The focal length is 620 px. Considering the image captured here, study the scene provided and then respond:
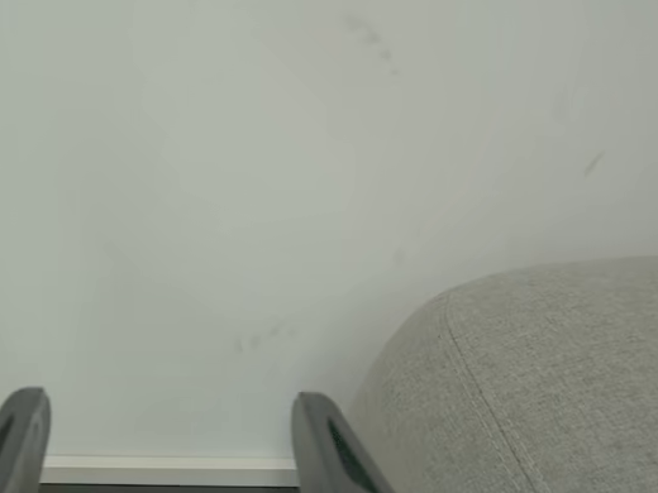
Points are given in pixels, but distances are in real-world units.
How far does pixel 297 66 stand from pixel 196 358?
237 millimetres

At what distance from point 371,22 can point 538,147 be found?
14.4cm

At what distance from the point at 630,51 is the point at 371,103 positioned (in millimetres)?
161

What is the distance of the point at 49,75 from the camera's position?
406mm

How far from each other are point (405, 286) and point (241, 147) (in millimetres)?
169

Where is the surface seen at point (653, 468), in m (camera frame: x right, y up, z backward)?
(0.106, -0.073, -0.219)

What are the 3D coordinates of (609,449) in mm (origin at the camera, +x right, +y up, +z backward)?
(96, -71, -229)

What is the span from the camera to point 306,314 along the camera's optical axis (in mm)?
506

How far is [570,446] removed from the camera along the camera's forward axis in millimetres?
235

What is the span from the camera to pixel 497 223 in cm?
49.8

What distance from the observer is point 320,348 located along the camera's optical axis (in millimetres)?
521

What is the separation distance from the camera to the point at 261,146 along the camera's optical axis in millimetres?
448

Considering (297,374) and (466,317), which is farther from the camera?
(297,374)

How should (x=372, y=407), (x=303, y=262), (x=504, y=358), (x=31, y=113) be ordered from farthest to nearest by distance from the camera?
(x=303, y=262) > (x=31, y=113) > (x=372, y=407) > (x=504, y=358)

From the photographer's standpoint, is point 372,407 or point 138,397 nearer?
point 372,407

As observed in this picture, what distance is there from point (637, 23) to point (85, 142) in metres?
0.358

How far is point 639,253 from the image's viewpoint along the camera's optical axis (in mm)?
524

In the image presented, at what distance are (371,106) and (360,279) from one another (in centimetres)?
12.7

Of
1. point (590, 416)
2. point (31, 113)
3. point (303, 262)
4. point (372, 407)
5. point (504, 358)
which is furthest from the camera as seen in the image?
point (303, 262)

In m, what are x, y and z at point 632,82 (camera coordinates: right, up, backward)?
(0.188, 0.101, -0.470)

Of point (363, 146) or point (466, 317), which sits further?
point (363, 146)

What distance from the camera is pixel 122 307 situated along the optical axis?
0.480 meters

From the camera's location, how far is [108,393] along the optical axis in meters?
0.511
